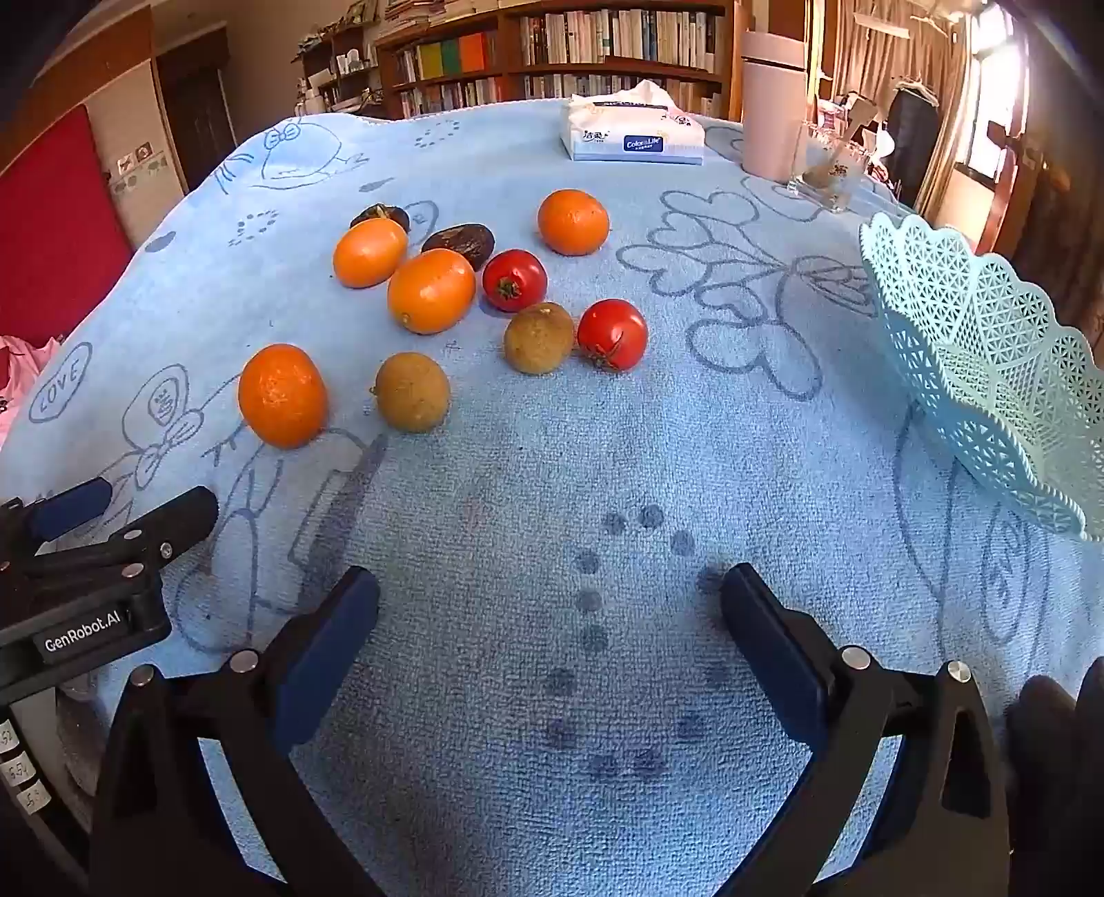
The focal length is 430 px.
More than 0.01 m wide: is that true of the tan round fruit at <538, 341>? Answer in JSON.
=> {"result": true}
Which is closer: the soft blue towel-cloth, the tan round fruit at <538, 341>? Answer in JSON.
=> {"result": "soft blue towel-cloth"}
